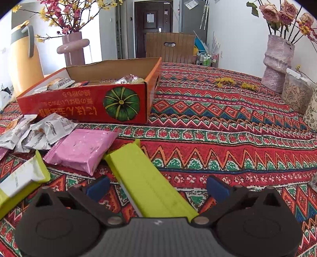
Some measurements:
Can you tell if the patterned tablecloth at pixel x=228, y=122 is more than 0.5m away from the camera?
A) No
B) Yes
A)
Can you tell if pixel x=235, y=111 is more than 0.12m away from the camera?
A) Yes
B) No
A)
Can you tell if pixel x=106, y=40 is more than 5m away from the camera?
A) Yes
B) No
B)
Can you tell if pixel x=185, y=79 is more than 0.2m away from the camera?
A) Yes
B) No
A)
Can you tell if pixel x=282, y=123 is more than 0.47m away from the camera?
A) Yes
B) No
B)
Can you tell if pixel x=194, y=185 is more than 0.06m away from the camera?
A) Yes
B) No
A)
